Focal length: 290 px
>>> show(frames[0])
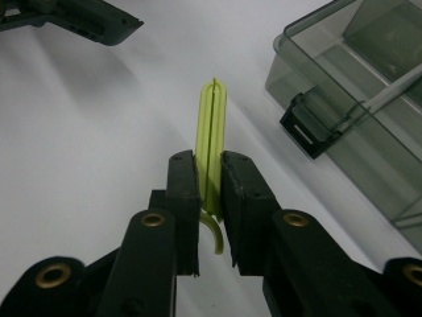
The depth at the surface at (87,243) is 13.0 centimetres.
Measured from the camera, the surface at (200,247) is 13.1 centimetres away.
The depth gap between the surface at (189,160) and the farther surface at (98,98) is 5.9 centimetres.
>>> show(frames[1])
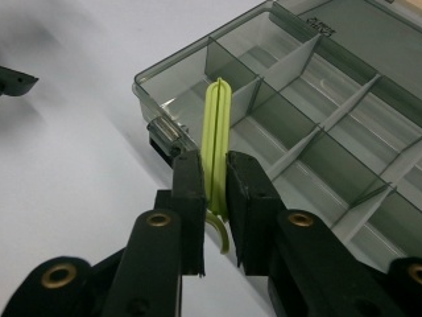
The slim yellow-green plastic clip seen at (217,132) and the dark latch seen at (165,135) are 6.6 centimetres apart.
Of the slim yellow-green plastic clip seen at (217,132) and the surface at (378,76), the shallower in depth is the slim yellow-green plastic clip seen at (217,132).
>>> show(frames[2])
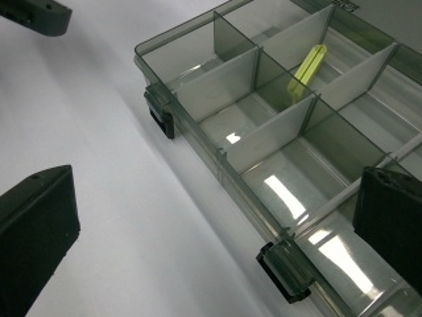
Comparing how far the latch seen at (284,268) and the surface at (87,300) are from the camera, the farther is the surface at (87,300).
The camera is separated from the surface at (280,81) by 17.9 centimetres.
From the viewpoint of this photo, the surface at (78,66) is 23.6 centimetres away.
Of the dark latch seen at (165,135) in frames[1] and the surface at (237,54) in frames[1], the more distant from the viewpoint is the surface at (237,54) in frames[1].
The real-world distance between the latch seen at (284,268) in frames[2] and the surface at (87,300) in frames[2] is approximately 10.5 centimetres.
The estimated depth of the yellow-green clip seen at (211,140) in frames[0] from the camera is 10.6 centimetres.
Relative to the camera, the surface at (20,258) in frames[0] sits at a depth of 12.4 centimetres.
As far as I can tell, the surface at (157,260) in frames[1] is 5.7 centimetres from the camera.
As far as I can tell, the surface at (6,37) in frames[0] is 17.0 centimetres from the camera.
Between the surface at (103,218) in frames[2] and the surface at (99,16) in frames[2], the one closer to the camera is the surface at (103,218) in frames[2].
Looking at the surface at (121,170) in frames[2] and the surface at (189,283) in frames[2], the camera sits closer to the surface at (189,283) in frames[2].
